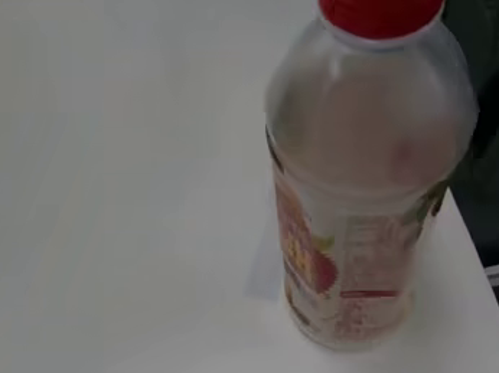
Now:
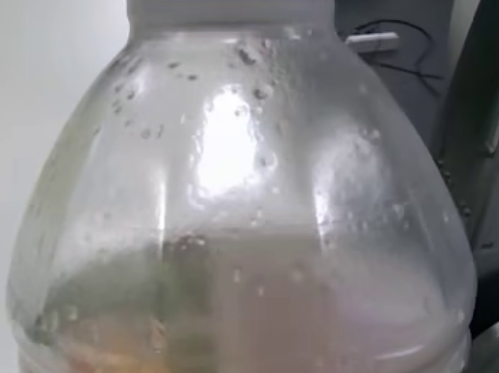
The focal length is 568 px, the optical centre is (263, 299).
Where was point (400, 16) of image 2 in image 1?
out of view
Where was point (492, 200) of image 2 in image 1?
out of view
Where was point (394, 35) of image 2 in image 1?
out of view
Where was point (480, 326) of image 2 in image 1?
out of view
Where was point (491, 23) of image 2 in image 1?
out of view
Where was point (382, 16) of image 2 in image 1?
out of view
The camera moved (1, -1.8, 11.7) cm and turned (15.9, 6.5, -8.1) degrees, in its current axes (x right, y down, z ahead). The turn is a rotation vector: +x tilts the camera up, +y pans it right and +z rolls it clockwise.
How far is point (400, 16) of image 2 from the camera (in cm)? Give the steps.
In image 1: out of view, so can't triangulate
Depth by eye ≈ 249.4 cm
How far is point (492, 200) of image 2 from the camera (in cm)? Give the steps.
In image 1: out of view, so can't triangulate
Depth by eye ≈ 35.9 cm
